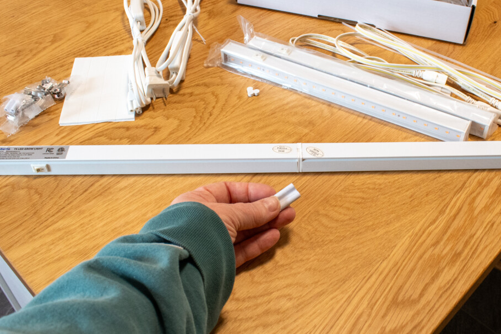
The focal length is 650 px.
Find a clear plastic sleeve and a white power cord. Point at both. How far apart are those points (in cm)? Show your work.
Clear plastic sleeve: pixel (347, 74), depth ≈ 75.0 cm
White power cord: pixel (175, 48), depth ≈ 77.7 cm
Difference across the image ≈ 20.6 cm
Depth difference = 77.7 − 75.0 = 2.7 cm
Straight-line distance = √(difference across the image² + depth difference²) = √(20.6² + 2.7²) = 20.8 cm
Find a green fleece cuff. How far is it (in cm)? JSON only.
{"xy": [201, 248], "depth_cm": 54.4}
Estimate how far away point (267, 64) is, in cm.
76.0
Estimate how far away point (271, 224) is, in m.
0.61
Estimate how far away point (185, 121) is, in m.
0.72
